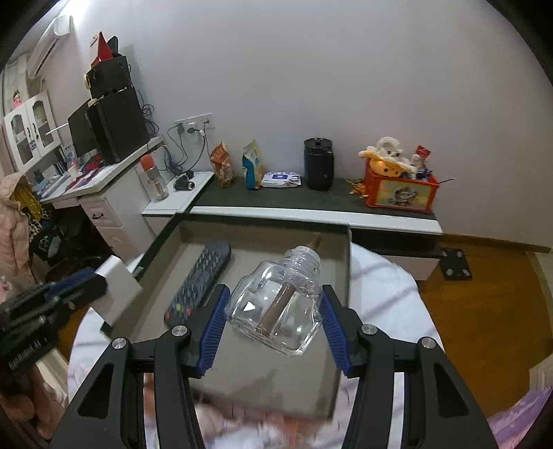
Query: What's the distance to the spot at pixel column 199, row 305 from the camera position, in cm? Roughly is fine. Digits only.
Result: 26
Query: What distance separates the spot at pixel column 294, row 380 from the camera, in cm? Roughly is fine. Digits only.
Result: 19
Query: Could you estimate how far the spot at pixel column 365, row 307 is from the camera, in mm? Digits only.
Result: 238
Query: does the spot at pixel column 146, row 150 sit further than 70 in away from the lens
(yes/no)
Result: No.
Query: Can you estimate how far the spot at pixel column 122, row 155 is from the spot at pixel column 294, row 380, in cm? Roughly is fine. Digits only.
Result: 118
